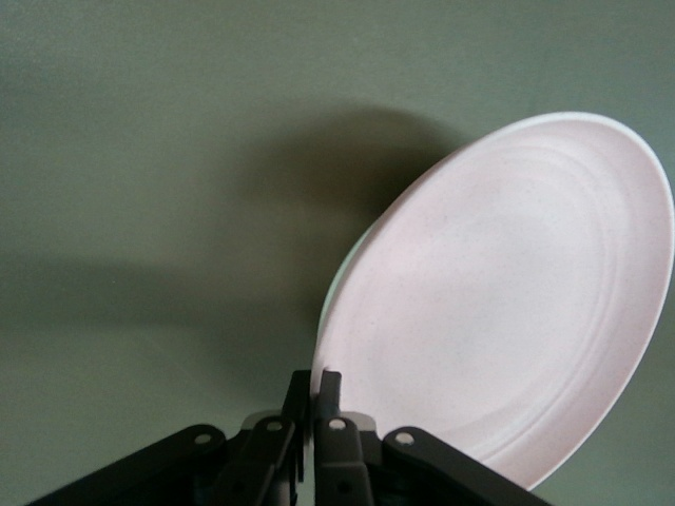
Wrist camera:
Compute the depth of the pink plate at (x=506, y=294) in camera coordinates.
roughly 0.195 m

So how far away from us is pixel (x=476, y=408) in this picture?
roughly 0.212 m

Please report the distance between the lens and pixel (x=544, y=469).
roughly 0.213 m

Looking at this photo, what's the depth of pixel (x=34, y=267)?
roughly 0.194 m

